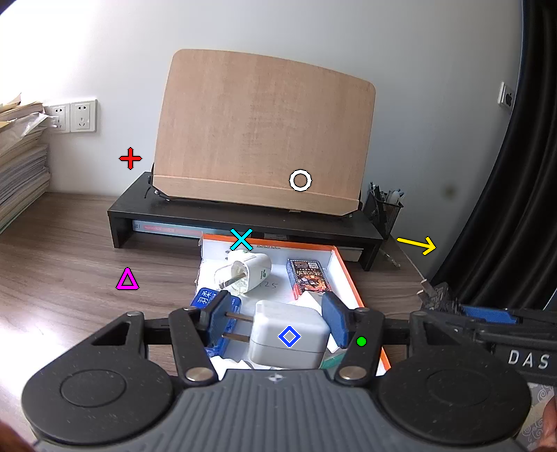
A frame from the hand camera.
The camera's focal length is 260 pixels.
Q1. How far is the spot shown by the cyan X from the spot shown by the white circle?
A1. 0.151 metres

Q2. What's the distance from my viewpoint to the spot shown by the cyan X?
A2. 0.415 metres

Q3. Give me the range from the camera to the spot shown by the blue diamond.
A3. 0.115 metres

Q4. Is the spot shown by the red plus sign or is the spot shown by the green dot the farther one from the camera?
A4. the spot shown by the red plus sign

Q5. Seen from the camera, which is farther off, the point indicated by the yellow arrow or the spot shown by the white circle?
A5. the point indicated by the yellow arrow

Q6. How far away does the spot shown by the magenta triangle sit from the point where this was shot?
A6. 0.352 metres

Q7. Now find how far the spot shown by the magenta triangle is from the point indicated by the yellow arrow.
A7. 0.866 metres

